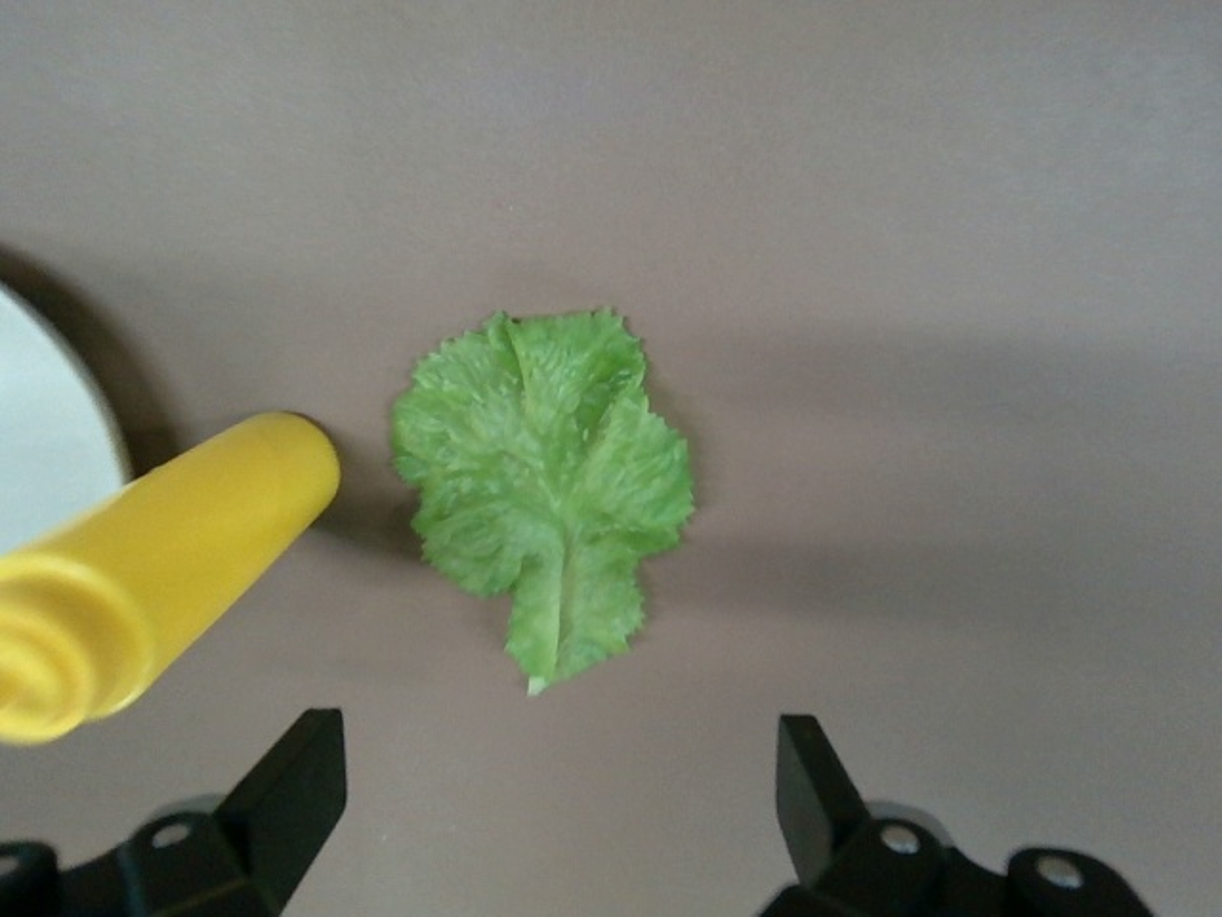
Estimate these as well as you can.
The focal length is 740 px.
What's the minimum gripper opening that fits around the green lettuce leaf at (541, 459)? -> 11.0cm
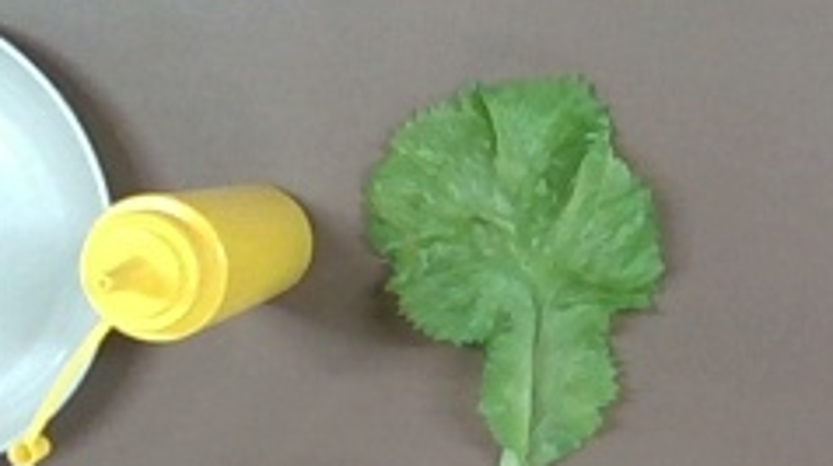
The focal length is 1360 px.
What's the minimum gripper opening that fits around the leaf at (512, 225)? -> 10.7cm
